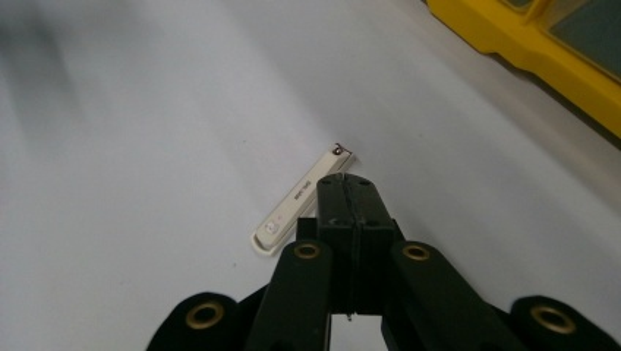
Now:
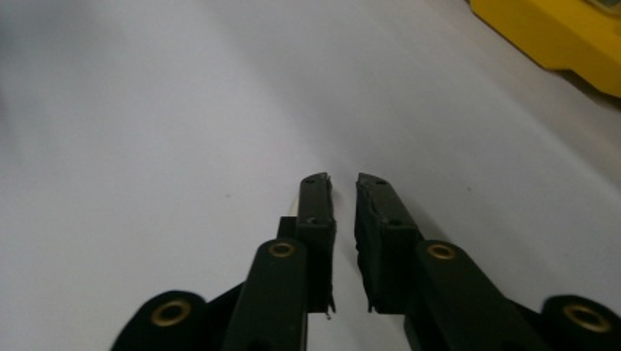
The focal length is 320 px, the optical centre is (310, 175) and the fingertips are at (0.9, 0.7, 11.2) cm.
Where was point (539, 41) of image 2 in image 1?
[474, 32]
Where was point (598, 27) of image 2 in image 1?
[510, 21]
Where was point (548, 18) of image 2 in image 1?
[478, 14]
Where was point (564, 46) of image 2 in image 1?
[490, 35]
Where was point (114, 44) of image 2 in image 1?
[155, 36]
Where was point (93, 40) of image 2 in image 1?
[138, 33]
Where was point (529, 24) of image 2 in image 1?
[466, 19]
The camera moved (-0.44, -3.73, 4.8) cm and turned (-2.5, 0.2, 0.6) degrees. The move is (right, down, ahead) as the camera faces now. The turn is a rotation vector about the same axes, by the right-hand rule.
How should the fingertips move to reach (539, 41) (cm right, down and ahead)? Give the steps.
Match in image 1: (474, 32)
Lens distortion: small
Without the rotation = (474, 32) rotated by (2.5, -0.2, -0.6) degrees = (474, 13)
Parallax in x = 474 - 539 = -65 px
Pixels from centre = 474 - 310 = 164 px
Depth = (focal length * move right - pixels from centre * move ahead) / parallax = (320 * (-0.44) - 164 * 4.8) / (-65) = (-140.8 - 787.2) / (-65) = -928 / (-65) = 14.3 cm
Right of the camera ≈ 10.4 cm
Down from the camera ≈ -6.1 cm
From the fingertips = (right, down, depth) - fingertips = (10.4, -6.1, 14.3) - (0.9, 0.7, 11.2) = (9.5, -6.8, 3.1) cm
Is that point where the fingertips would close? no
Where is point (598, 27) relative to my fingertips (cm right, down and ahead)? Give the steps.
Match in image 1: (510, 21)
Lens distortion: small
Without the rotation = (510, 21) rotated by (2.5, -0.2, -0.6) degrees = (511, 2)
Parallax in x = 511 - 598 = -87 px
Pixels from centre = 511 - 310 = 201 px
Depth = (focal length * move right - pixels from centre * move ahead) / parallax = (320 * (-0.44) - 201 * 4.8) / (-87) = (-140.8 - 964.8) / (-87) = -1105.6 / (-87) = 12.7 cm
Right of the camera = (x - centre x) * depth / focal length = (598 - 310) * 12.7 / 320 = 11.4 cm
Down from the camera = (y - centre y) * depth / focal length = (27 - 175) * 12.7 / 320 = -5.9 cm
From the fingertips = (right, down, depth) - fingertips = (11.4, -5.9, 12.7) - (0.9, 0.7, 11.2) = (10.5, -6.6, 1.5) cm
Is that point where the fingertips would close? no
